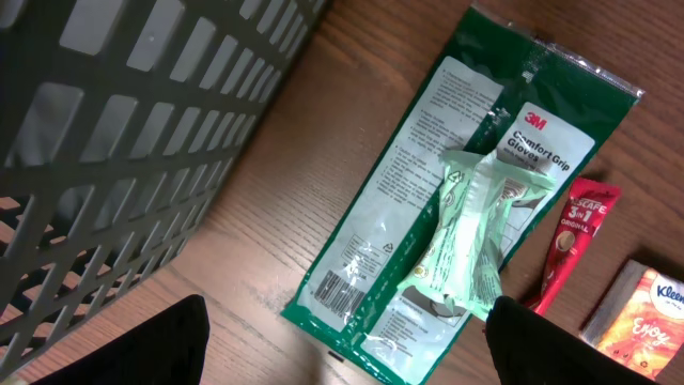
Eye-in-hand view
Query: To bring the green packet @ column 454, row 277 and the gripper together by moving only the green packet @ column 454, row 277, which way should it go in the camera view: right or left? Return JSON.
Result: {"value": "left"}
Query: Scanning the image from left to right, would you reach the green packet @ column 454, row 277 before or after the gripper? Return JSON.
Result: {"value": "after"}
